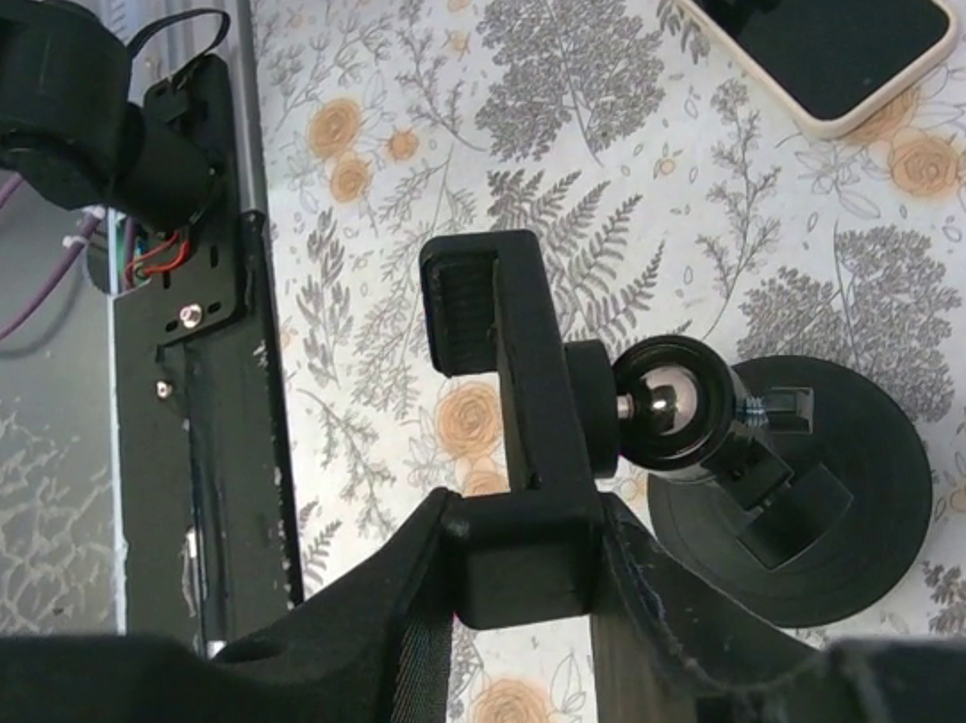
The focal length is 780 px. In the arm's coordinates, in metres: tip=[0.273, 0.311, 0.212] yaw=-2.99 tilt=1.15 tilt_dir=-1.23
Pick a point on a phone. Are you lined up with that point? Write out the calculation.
Phone: at (836, 38)
Spot straight below the gripper: (526, 508)
Error right in the image ≈ 0.072 m
Error up in the image ≈ 0.232 m
Image right, in the arm's axes = (cos(yaw), sin(yaw)) = (cos(-2.99), sin(-2.99)) = (-0.989, -0.151)
Image up, in the arm's axes = (-sin(yaw), cos(yaw)) = (0.151, -0.989)
Move = error right × image right + error up × image up = 0.072 × (-0.989, -0.151) + 0.232 × (0.151, -0.989) = (-0.036, -0.240) m
Target = tip + move = (0.273, 0.311) + (-0.036, -0.240) = (0.237, 0.071) m
Distance to move = √((-0.036)² + (-0.240)²) = 0.243 m
Lined up (within 0.02 m)? 0.243 ≥ 0.02, so no
